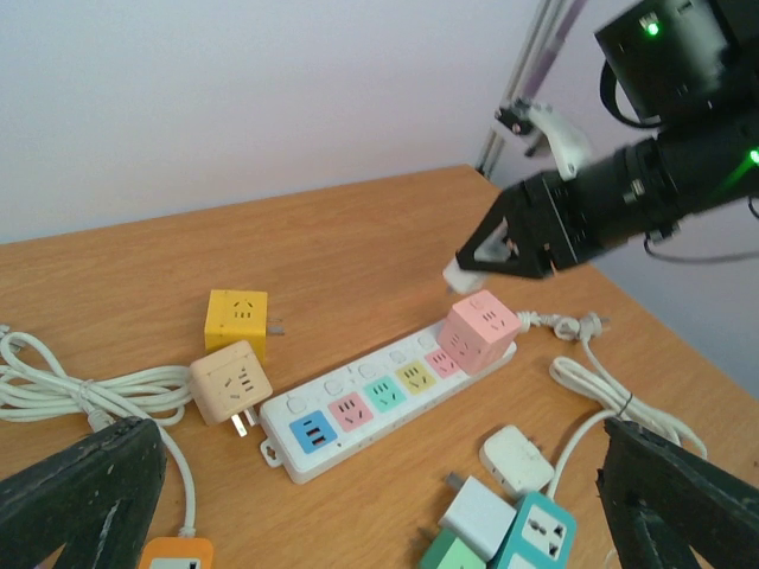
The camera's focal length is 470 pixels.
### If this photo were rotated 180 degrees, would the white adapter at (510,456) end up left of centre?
yes

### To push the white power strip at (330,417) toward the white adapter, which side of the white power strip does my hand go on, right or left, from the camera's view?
left

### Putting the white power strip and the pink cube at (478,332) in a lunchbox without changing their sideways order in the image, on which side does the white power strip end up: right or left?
left

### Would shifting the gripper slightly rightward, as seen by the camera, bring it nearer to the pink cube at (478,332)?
yes

